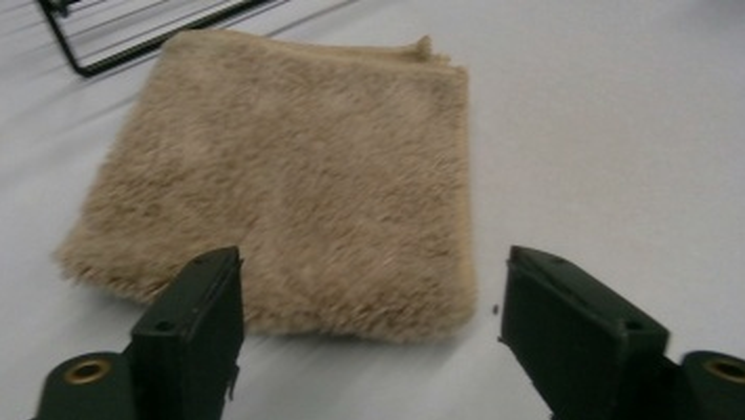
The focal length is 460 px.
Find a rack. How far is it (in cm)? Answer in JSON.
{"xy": [141, 32], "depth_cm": 22.3}
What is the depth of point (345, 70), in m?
0.189
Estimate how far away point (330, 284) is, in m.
0.140
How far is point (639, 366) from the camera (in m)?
0.068
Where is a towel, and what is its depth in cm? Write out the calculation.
Location: (301, 190)
Opposite edges: (96, 176), (469, 192)
Size in the image = √((469 - 96)² + (192 - 176)²) = 373 px
Real size ≈ 12.9 cm
Distance = focal length × real size / size in the image = 460 × 12.9 / 373 = 15.9 cm
